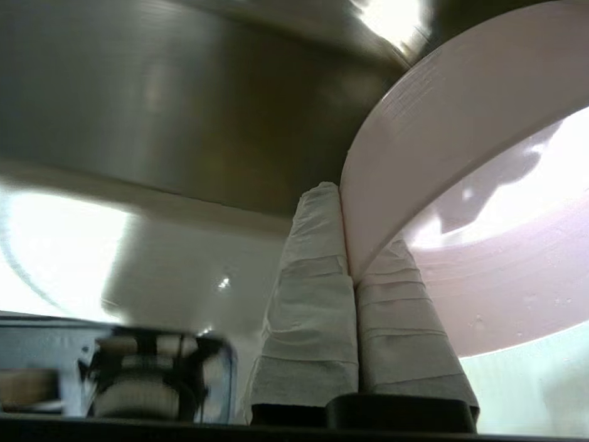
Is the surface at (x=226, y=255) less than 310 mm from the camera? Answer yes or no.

Yes.

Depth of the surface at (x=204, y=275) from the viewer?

Roughly 207 mm.

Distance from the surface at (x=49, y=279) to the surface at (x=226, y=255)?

Roughly 86 mm.

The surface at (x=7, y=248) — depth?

Roughly 182 mm.

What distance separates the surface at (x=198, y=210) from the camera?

Roughly 190 mm.

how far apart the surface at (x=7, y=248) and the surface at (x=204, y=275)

Roughly 87 mm.

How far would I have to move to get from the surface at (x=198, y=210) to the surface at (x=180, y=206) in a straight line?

Roughly 9 mm.

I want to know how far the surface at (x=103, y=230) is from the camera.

Roughly 185 mm.

